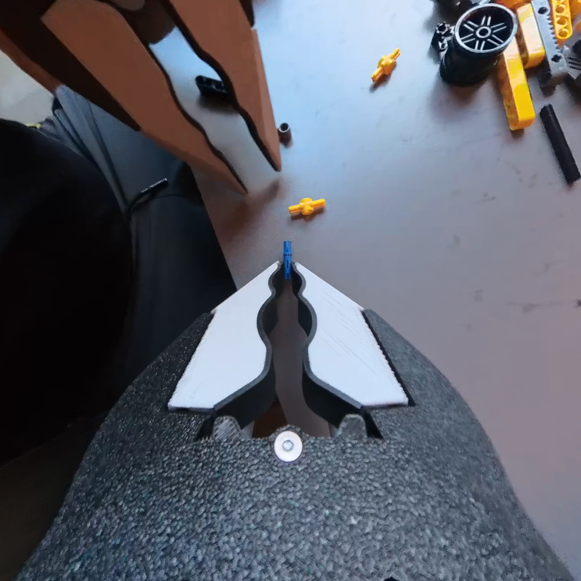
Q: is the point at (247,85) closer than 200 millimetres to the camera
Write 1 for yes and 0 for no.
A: 1
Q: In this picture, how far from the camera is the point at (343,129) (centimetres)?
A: 16.2 centimetres
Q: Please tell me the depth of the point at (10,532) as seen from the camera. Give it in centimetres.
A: 20.3 centimetres
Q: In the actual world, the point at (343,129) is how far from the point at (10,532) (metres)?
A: 0.411 metres
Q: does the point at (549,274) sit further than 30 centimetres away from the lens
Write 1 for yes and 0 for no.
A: 0
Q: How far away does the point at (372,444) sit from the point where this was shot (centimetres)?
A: 5.2 centimetres
